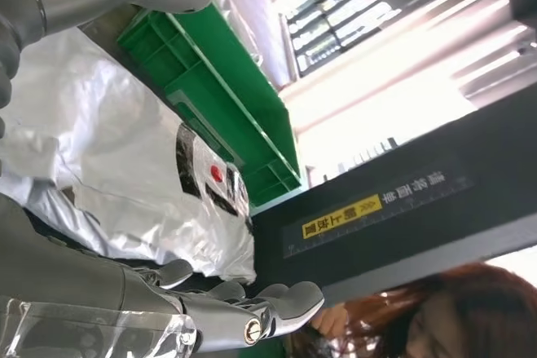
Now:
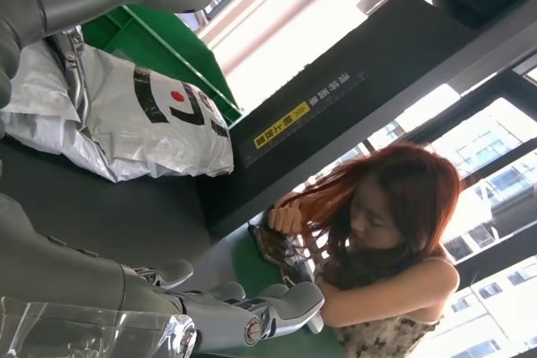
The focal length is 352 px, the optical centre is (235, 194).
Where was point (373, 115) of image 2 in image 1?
[469, 240]
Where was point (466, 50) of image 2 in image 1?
out of view
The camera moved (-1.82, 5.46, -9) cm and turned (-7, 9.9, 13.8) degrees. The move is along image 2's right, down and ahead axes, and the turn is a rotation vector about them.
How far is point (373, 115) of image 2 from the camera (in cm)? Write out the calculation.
In image 1: (469, 240)
Lens distortion: small
Corrected for the turn = (469, 240) rotated by (7, -9.9, -13.8) degrees = (389, 150)
Disparity in y = 150 − 115 = 35 px
Pixels from centre = 150 − 194 = -44 px
Depth = (focal length × move down − pixels from centre × move ahead) ÷ disparity = (352 × 5.46 − (-44) × (-9)) ÷ 35 = (1921.92 − 396) ÷ 35 = 1525.92 ÷ 35 = 43.6 cm
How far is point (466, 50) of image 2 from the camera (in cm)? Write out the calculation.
In image 1: out of view, so can't triangulate
Estimated depth ≈ 40.0 cm
